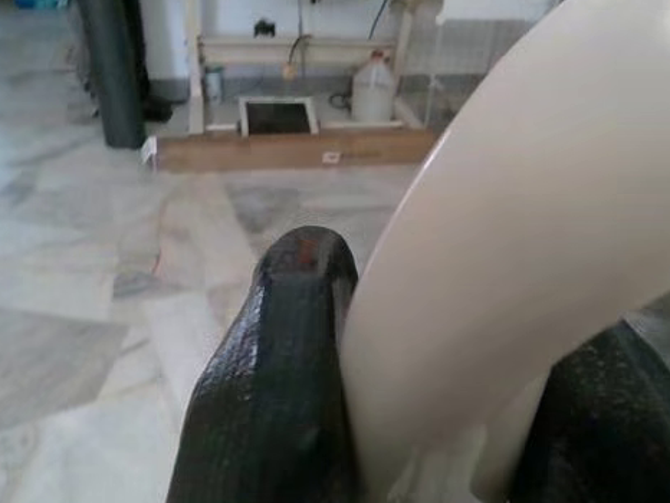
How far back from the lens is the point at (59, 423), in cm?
Around 98cm.
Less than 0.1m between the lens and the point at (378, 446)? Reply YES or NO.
YES.
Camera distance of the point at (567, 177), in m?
Around 0.08m.
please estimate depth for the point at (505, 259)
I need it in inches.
Around 3in.
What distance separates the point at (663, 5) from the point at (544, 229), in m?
Around 0.03m.
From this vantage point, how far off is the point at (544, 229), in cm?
Around 8cm.
